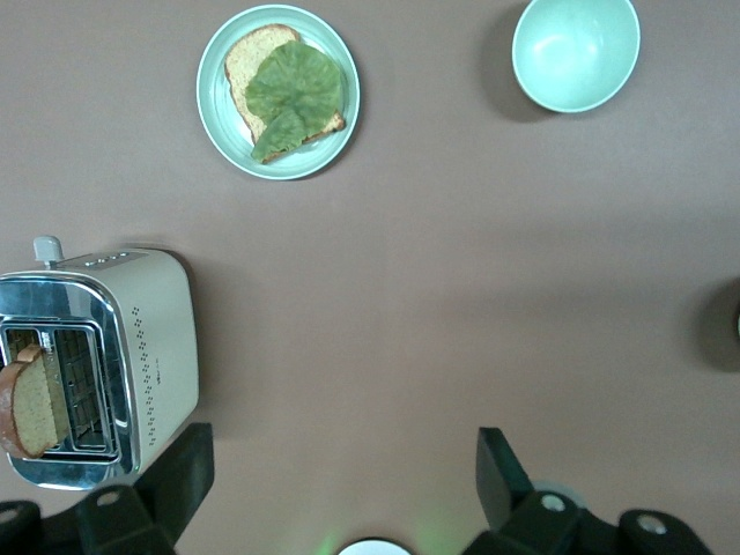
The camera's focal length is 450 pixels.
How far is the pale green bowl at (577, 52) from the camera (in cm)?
47.8
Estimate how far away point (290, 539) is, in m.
0.709
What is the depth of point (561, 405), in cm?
63.2
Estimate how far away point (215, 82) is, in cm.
54.4
